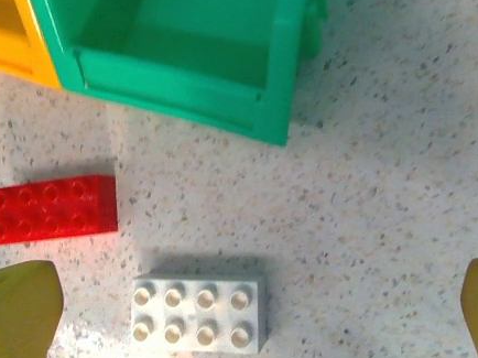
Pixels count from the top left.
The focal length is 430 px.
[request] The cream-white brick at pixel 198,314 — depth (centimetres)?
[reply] About 20.0 centimetres.
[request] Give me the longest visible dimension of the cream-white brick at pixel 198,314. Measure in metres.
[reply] About 0.064 metres.
